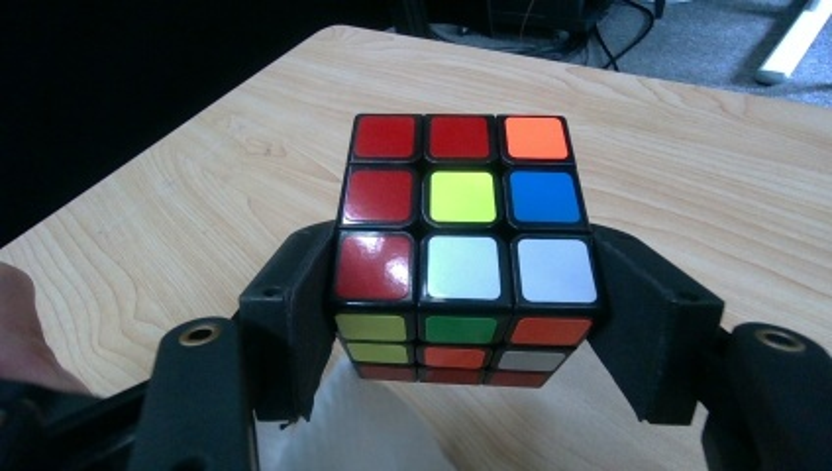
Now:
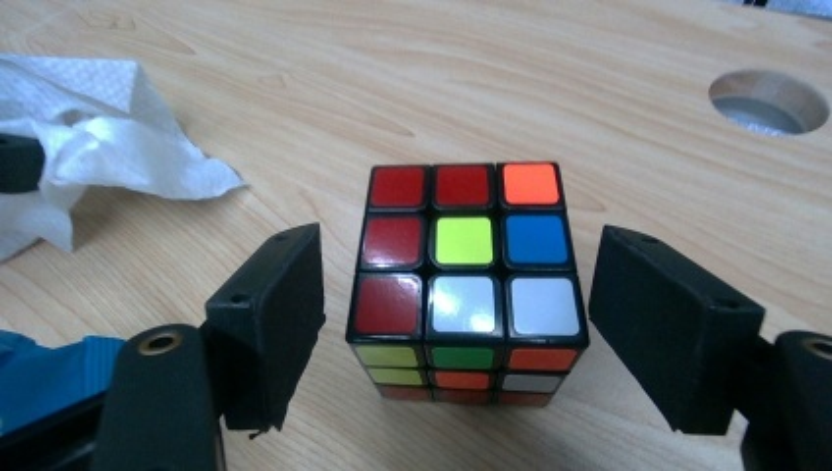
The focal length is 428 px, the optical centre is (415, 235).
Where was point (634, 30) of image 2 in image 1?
[789, 155]
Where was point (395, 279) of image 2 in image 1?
moved
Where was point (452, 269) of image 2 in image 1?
moved
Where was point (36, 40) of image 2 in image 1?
[208, 168]
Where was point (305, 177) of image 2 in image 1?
hidden
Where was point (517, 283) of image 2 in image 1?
moved
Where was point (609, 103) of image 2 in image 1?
[774, 247]
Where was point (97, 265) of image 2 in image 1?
hidden
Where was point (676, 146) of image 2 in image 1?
out of view
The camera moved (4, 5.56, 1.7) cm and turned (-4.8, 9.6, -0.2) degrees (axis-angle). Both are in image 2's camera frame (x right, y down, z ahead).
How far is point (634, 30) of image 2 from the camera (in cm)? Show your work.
Match in image 1: (789, 155)
Lens distortion: small
Corrected for the turn = (789, 155) rotated by (4.8, -9.6, 0.2) degrees = (683, 130)
Parallax in y = 130 − 30 = 100 px
Pixels from centre = 130 − 235 = -105 px
Depth = (focal length × move down − pixels from centre × move ahead) ÷ parallax = (428 × 5.56 − (-105) × 1.7) ÷ 100 = (2379.68 − (-178.5)) ÷ 100 = 2558.18 ÷ 100 = 25.6 cm
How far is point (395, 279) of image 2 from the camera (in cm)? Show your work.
Match in image 1: it moved, so can't triangulate
Depth ≈ 8.6 cm
